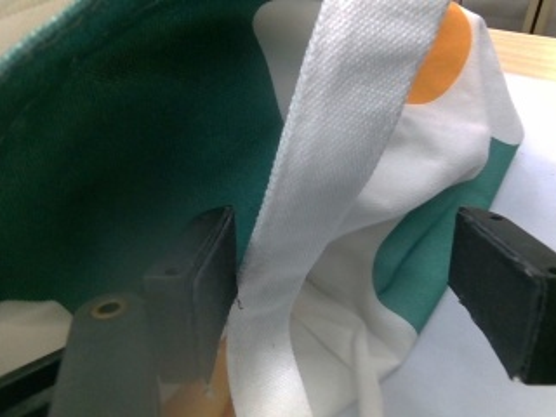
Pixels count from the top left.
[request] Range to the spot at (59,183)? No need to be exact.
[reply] Roughly 5 in.
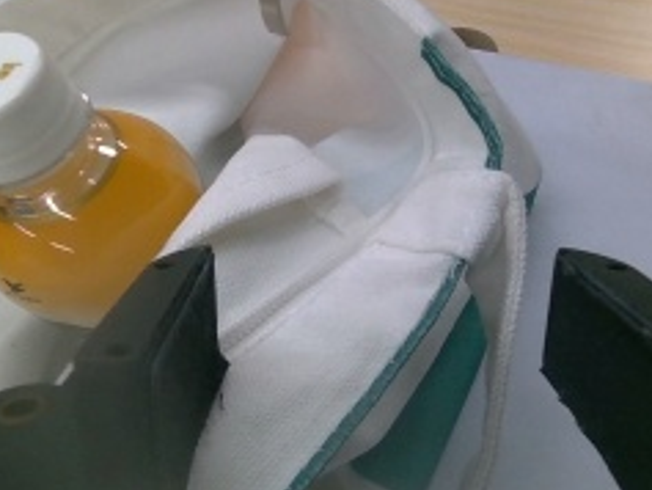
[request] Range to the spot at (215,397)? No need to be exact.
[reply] Roughly 4 in.
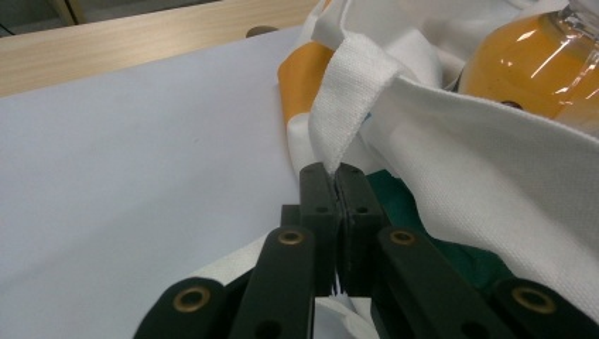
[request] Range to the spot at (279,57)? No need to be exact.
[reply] Roughly 12 in.
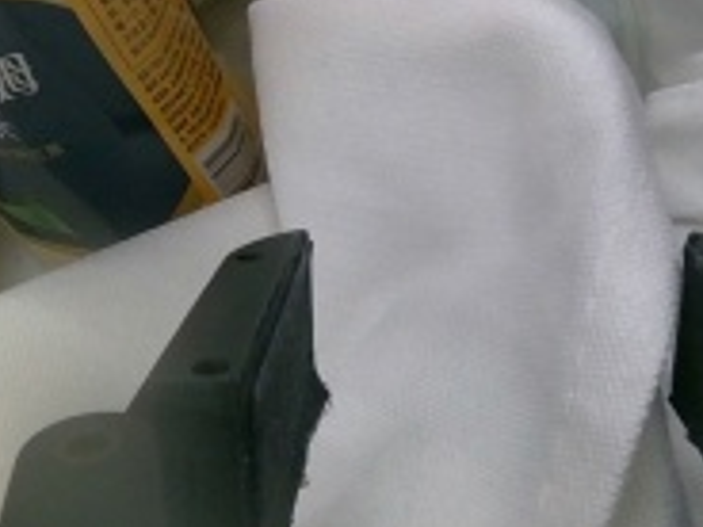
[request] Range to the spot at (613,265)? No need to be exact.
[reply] Roughly 3 in.
